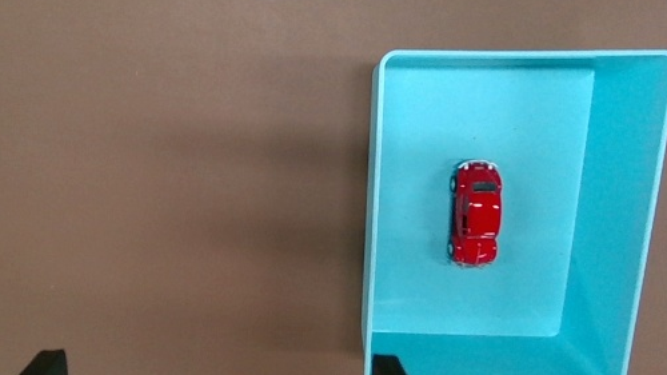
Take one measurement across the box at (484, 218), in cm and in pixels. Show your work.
Physical size ≈ 24.8 cm
Edges: (367, 214), (651, 226)
Apparent size = sqrt((651 - 367)^2 + (226 - 214)^2) = 284 px
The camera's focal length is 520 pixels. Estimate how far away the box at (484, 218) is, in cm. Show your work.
Depth = focal length * physical size / apparent size = 520 * 24.8 / 284 = 45.4 cm
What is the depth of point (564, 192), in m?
0.54
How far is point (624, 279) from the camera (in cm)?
47.3
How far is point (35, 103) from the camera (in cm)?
55.9
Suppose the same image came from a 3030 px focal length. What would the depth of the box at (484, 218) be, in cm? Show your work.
Depth = focal length * physical size / apparent size = 3030 * 24.8 / 284 = 264.6 cm
